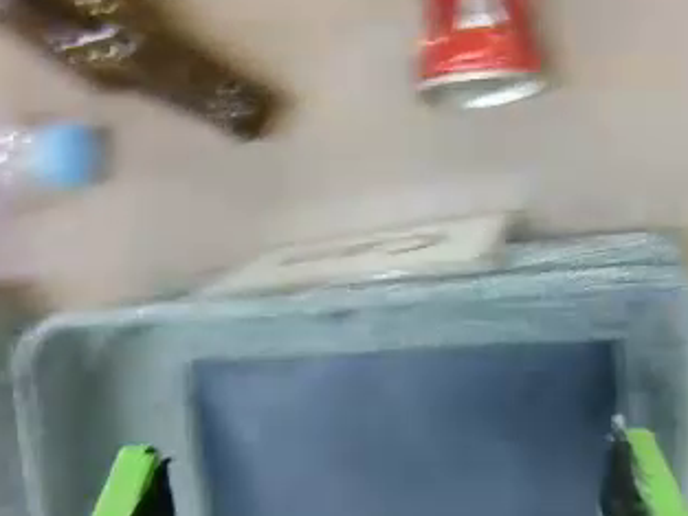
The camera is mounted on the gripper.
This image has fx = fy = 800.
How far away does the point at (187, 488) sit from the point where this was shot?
about 38.1 centimetres
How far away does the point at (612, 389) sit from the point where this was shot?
about 31.3 centimetres
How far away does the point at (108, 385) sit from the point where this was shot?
about 37.3 centimetres
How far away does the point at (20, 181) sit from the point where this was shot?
about 43.1 centimetres
